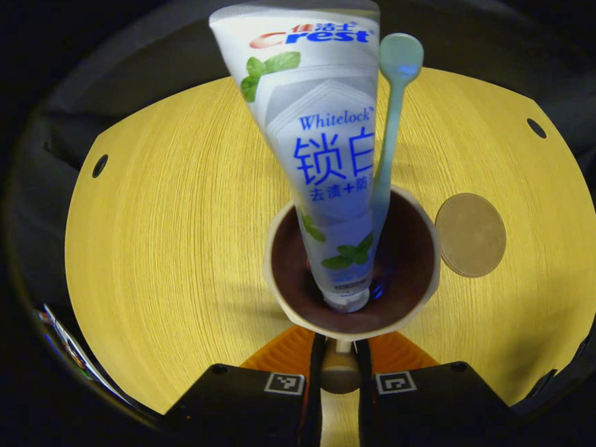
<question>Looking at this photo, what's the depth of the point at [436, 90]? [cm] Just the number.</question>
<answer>26.4</answer>
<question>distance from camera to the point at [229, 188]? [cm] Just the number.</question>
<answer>26.9</answer>
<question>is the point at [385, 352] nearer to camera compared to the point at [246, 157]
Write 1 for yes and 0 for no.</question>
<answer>1</answer>
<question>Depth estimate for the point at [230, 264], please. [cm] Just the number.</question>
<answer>24.4</answer>
